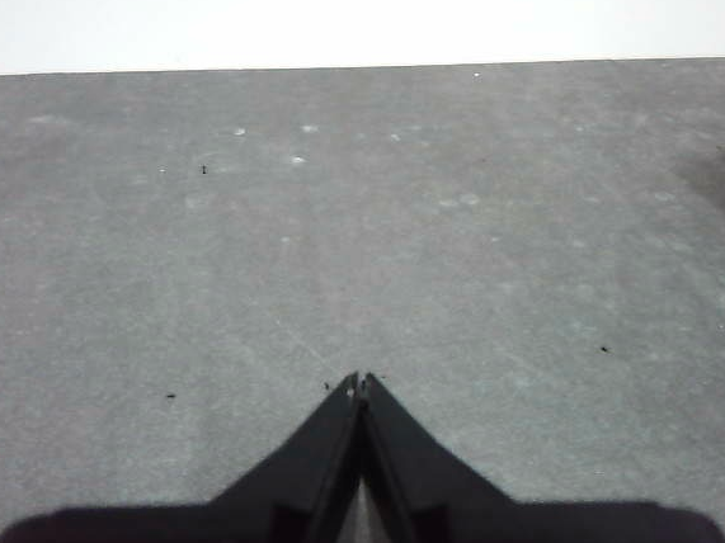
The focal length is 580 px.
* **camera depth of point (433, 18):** 72.0 cm
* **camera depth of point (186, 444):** 24.7 cm
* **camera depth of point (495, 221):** 41.8 cm
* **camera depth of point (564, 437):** 25.8 cm
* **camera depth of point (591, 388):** 28.3 cm
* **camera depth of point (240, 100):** 61.5 cm
